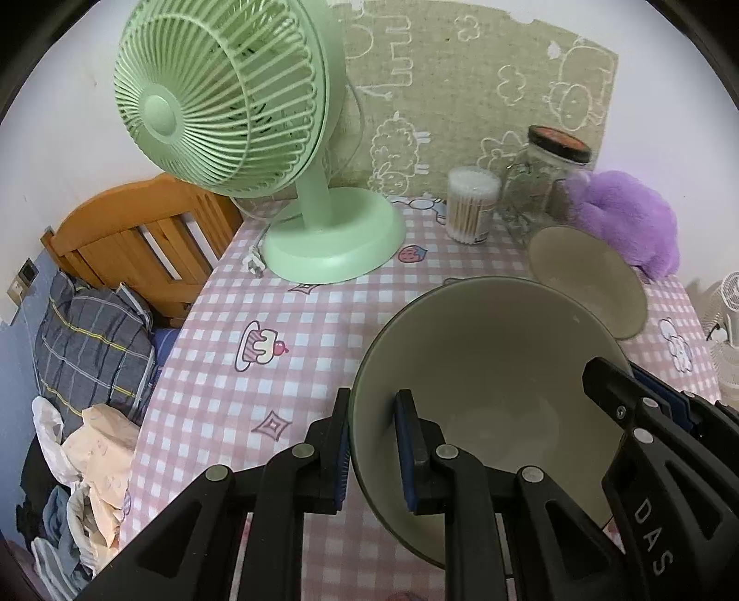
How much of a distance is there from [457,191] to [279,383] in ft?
0.818

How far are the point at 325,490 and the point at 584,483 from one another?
0.377 ft

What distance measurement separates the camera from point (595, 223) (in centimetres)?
25.4

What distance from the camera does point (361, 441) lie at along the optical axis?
9.3cm

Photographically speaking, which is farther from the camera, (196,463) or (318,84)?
(196,463)

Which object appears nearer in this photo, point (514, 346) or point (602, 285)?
point (514, 346)

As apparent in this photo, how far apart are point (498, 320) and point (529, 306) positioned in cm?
1.8

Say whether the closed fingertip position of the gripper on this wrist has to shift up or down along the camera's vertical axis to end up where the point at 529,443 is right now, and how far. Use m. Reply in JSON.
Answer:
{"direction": "down", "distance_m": 0.032}

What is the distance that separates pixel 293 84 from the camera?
103 millimetres

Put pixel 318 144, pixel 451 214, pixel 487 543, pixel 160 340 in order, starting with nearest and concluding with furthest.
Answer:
pixel 487 543
pixel 318 144
pixel 451 214
pixel 160 340

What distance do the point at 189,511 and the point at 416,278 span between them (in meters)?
0.263

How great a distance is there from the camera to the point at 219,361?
0.790ft

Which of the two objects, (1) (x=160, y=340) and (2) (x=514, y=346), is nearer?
(2) (x=514, y=346)

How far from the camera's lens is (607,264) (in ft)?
0.646

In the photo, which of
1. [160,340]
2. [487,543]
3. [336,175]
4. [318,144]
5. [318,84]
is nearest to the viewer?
[487,543]

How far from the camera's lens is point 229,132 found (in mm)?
120

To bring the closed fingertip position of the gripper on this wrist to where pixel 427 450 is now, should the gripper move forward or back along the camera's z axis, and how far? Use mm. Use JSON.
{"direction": "back", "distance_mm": 49}

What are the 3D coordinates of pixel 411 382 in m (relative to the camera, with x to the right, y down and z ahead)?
(0.018, 0.027, 0.125)

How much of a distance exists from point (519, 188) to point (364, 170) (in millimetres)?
208

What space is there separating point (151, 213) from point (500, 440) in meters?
0.621

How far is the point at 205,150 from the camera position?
132 millimetres

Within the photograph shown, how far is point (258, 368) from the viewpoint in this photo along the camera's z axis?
234 millimetres

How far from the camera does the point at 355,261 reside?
0.924 ft

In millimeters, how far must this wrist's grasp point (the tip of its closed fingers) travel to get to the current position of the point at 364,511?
100

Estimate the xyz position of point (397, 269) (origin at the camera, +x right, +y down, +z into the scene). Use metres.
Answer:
(0.026, -0.055, 0.288)

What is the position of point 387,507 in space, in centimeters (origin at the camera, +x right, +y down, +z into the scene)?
(0.5, 6.2, 8.2)

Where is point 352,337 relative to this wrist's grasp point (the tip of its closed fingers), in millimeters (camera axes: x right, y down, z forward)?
(-17, -22, 115)
